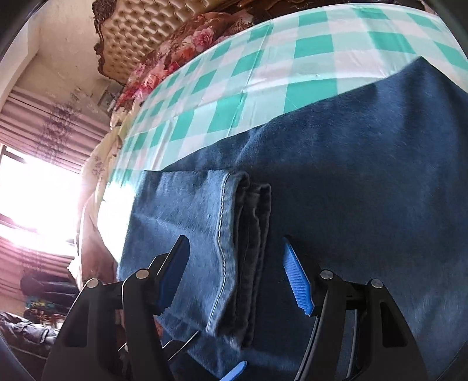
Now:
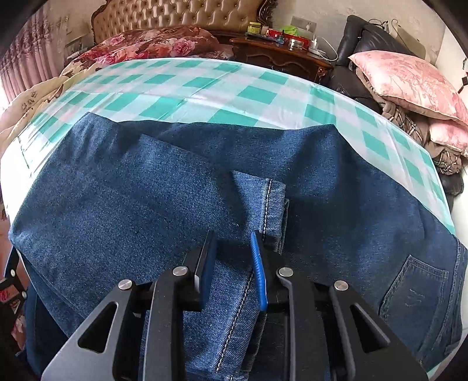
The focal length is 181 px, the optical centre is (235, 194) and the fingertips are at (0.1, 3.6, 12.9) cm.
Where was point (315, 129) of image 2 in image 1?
[409, 73]
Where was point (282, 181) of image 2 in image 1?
[404, 162]
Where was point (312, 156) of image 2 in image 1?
[423, 114]
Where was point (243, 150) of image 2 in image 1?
[344, 132]
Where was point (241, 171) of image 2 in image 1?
[354, 165]
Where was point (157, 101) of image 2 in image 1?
[217, 107]
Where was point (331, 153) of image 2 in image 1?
[439, 99]
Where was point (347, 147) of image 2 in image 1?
[446, 81]
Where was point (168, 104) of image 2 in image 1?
[230, 104]
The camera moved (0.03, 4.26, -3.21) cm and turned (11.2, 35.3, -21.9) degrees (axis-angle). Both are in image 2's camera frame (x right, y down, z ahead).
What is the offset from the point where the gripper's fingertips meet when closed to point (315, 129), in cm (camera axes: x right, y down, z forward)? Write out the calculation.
Same point in image 1: (409, 73)
Lens distortion: too large to triangulate
Estimated depth ≈ 17.1 cm
Right of the camera ≈ 8.6 cm
Down from the camera ≈ -6.9 cm
Offset = (right, down, depth) - fingertips = (8.6, -6.9, 17.1) - (0.1, 3.6, 12.9) = (8.5, -10.5, 4.2) cm
Would the fingertips close on that exact spot? no
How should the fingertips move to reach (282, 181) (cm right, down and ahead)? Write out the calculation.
Same point in image 1: (404, 162)
Lens distortion: too large to triangulate
Estimated depth ≈ 15.4 cm
Right of the camera ≈ 4.2 cm
Down from the camera ≈ -1.2 cm
Offset = (right, down, depth) - fingertips = (4.2, -1.2, 15.4) - (0.1, 3.6, 12.9) = (4.1, -4.8, 2.5) cm
Would the fingertips close on that exact spot? no
